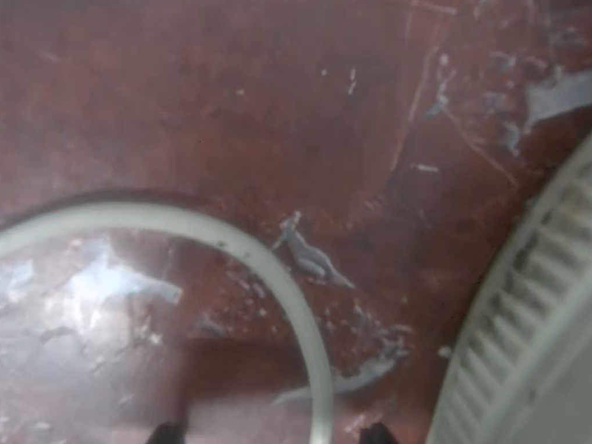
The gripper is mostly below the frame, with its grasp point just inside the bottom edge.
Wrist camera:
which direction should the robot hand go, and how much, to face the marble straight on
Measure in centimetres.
0.1 cm right, 8.1 cm up

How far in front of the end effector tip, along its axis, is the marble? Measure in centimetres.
2.1 cm

